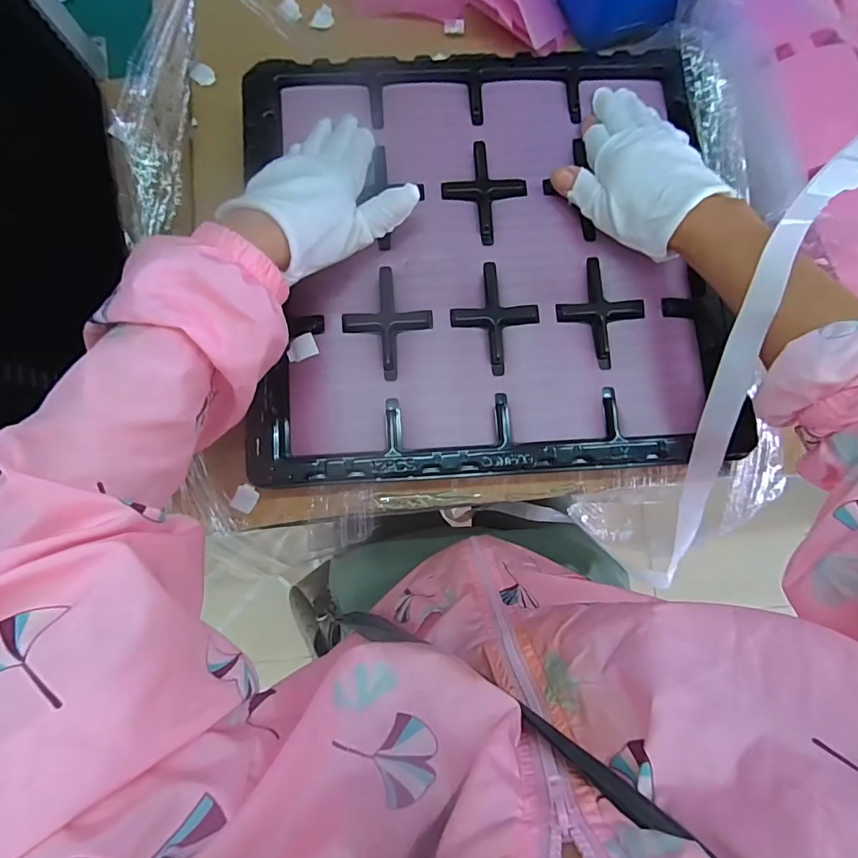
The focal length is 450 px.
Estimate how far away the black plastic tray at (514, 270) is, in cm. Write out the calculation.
Edges: (285, 312), (731, 315)
Actual span ≈ 34.6 cm
Apparent span = √((731 − 285)² + (315 − 312)²) = 446 px
Depth = focal length × actual span ÷ apparent span = 450 × 34.6 ÷ 446 = 34.9 cm
